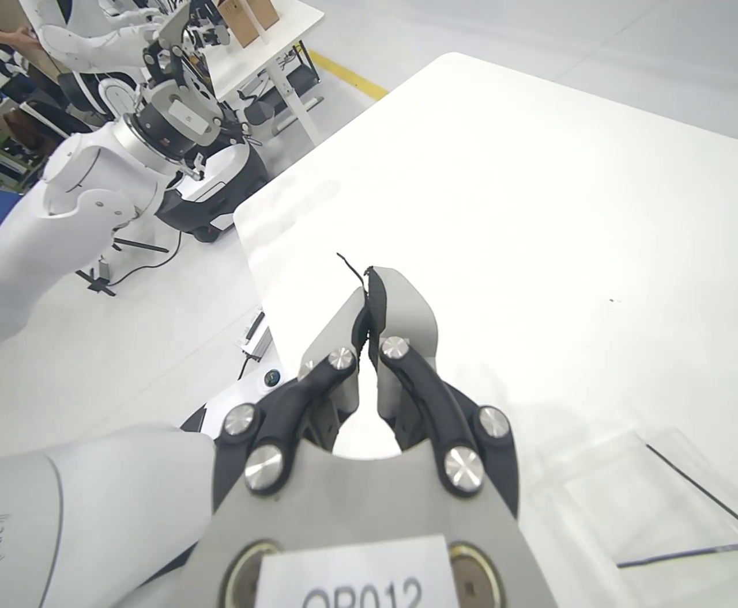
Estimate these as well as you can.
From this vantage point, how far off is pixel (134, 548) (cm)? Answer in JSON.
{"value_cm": 28.7}

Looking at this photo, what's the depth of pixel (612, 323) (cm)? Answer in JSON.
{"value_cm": 25.3}

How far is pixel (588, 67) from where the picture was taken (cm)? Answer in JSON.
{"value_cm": 117.8}

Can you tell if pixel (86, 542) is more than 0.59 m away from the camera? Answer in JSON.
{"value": false}

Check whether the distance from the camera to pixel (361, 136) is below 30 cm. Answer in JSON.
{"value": false}

